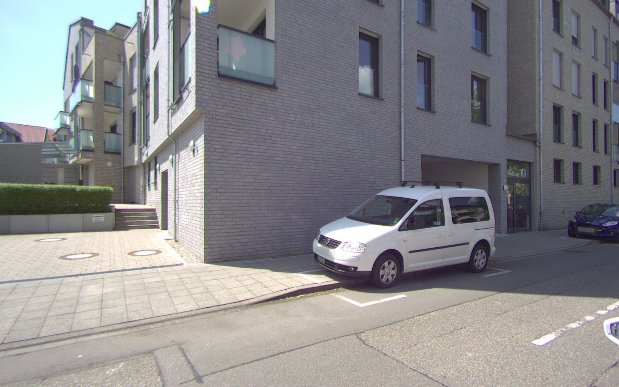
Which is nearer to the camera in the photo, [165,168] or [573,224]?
[165,168]

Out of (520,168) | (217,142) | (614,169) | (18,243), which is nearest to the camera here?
(217,142)

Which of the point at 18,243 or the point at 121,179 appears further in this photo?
the point at 121,179

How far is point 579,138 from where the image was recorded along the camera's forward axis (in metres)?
19.5

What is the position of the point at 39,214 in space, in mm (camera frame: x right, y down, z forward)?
(-9375, 632, 10920)

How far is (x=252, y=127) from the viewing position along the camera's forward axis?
771 centimetres

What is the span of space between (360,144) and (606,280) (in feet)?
20.4

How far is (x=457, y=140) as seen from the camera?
40.8 ft

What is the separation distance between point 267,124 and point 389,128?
4.41 metres

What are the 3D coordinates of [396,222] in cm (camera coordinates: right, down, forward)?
(158, 47, 590)

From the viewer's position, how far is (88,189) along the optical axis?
11.9 meters

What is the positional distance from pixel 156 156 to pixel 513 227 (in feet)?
54.1

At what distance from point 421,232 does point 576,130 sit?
19873 millimetres

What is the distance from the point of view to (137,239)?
8.95 m

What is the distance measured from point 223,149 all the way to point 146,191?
1055 centimetres

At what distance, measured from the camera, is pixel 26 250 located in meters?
7.18

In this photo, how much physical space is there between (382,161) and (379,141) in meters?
0.62

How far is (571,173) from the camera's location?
1951 centimetres

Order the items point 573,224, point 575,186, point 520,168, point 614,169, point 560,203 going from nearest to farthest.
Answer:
point 573,224 < point 520,168 < point 560,203 < point 575,186 < point 614,169

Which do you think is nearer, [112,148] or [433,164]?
[433,164]

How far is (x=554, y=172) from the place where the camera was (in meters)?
17.8

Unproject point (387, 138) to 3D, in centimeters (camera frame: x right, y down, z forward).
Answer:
(245, -179, 1026)

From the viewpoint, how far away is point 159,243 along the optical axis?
8516 mm
